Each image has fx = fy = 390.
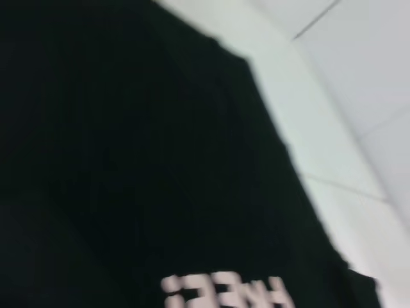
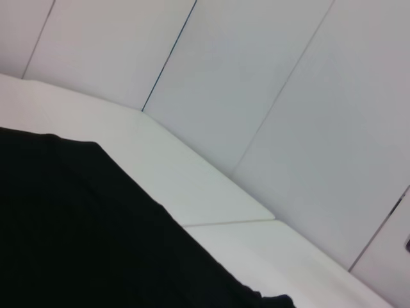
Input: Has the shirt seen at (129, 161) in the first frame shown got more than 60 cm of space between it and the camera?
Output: no
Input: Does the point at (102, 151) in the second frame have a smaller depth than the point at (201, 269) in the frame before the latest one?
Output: no
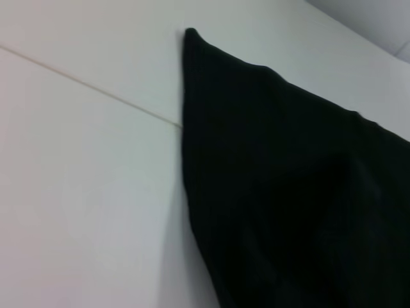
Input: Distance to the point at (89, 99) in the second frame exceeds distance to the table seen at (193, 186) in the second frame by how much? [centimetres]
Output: approx. 19.1 cm
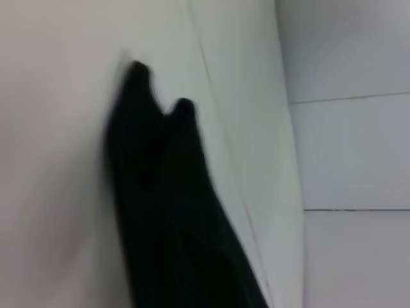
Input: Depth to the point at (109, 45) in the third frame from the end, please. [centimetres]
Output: approx. 107.2 cm
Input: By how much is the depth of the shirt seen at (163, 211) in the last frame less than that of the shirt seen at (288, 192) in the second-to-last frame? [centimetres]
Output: 8.7 cm
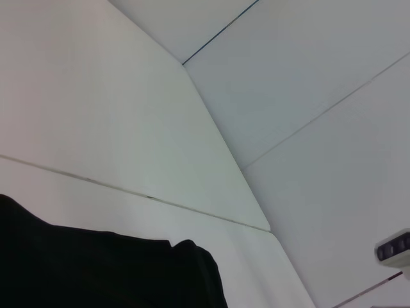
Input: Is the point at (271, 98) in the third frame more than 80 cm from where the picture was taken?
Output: no
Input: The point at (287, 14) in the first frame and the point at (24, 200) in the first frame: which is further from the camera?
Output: the point at (287, 14) in the first frame
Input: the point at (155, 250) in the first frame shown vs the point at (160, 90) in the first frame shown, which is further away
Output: the point at (160, 90) in the first frame shown
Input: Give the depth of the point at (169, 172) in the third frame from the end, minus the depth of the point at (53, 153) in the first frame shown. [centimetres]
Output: -5.3 cm
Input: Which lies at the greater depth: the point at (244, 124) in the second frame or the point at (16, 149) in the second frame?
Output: the point at (244, 124) in the second frame
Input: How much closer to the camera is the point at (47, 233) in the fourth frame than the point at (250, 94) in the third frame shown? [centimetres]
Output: 23.8 cm
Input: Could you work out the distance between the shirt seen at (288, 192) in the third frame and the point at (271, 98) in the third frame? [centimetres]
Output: approx. 12.9 cm
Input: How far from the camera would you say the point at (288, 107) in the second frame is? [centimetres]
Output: approx. 100.1 cm
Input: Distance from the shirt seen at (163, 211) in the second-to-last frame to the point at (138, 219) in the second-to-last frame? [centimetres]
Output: approx. 2.2 cm
